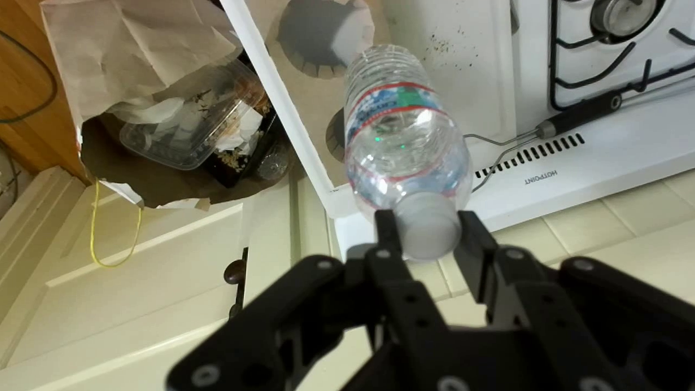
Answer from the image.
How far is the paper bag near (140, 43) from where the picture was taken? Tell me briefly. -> The camera is 0.562m from the paper bag near (140, 43).
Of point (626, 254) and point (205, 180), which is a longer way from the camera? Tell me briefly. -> That's point (205, 180).
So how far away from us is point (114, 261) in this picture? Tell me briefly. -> Somewhere near 1.102m.
